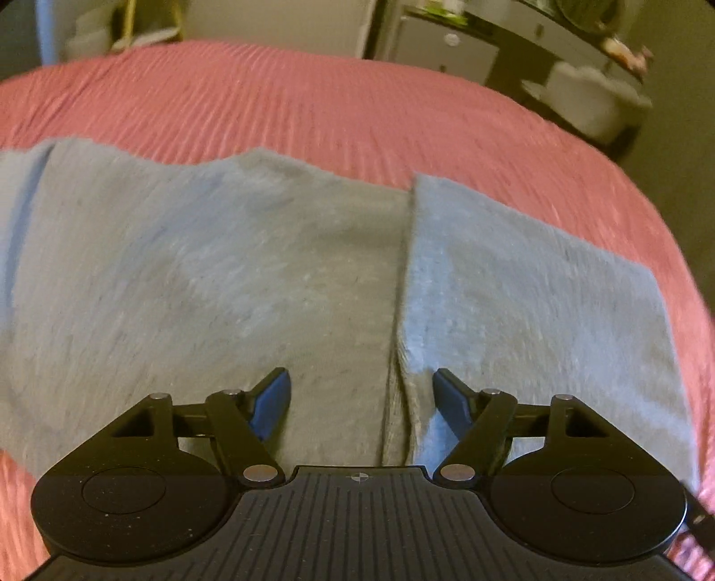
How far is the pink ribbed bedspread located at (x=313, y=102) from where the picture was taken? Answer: 30.9 cm
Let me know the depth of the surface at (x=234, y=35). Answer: 132.0 cm
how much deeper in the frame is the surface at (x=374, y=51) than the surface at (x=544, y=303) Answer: 101.0 cm
